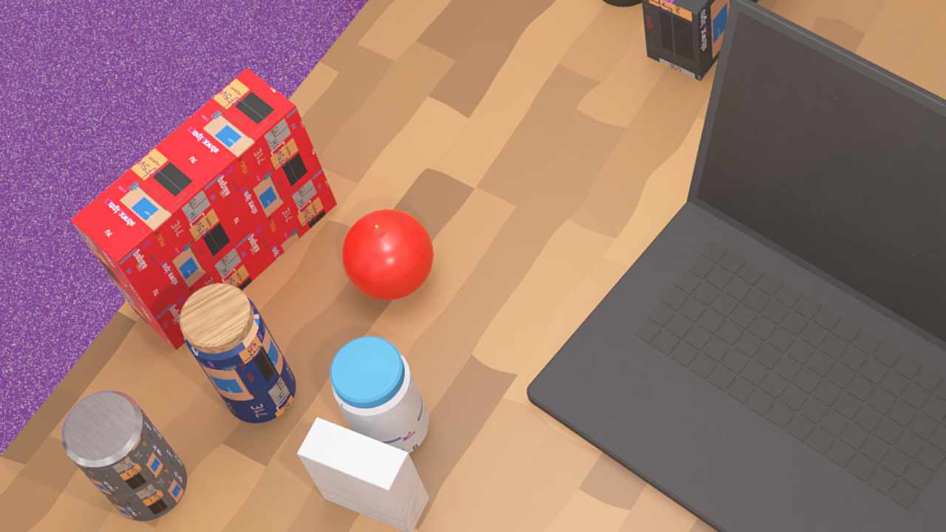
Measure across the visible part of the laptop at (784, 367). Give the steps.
Physical size ≈ 37.1 cm
Edge pixels: (703, 521), (930, 92)
Size in the image = √((930 - 703)² + (521 - 92)²) = 485 px
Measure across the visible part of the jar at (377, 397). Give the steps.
Physical size ≈ 6.1 cm
Edge pixels: (343, 412), (414, 382)
Size in the image = √((414 - 343)² + (412 - 382)²) = 77 px
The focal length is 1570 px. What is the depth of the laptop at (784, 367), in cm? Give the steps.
Distance from the camera = focal length × physical size / size in the image = 1570 × 37.1 / 485 = 120.1 cm
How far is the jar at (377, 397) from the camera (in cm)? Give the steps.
Distance from the camera = focal length × physical size / size in the image = 1570 × 6.1 / 77 = 124.4 cm
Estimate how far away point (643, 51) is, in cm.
148.7
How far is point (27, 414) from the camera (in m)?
2.48
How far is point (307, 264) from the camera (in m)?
1.42
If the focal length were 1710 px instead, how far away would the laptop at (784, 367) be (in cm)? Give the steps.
Distance from the camera = focal length × physical size / size in the image = 1710 × 37.1 / 485 = 130.8 cm
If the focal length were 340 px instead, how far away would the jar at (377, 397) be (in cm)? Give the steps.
Distance from the camera = focal length × physical size / size in the image = 340 × 6.1 / 77 = 26.9 cm
